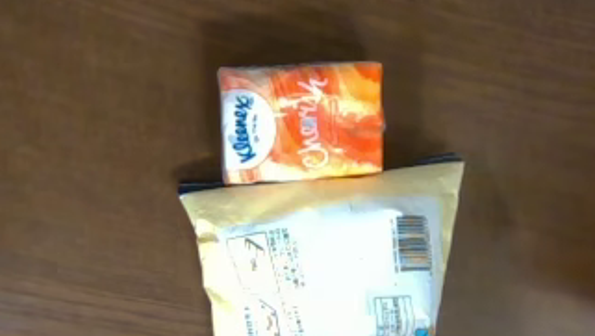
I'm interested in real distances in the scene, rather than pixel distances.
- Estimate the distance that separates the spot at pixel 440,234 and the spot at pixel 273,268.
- Around 3.0 in.
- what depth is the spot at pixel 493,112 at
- Approximately 12.4 in.
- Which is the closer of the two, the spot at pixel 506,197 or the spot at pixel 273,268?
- That's the spot at pixel 273,268.
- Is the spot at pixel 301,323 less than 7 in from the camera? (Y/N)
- N.
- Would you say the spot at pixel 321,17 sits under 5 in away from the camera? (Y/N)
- N.
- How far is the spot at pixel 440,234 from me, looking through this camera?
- 10.9 in.
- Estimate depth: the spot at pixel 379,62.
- 12.1 in or so.
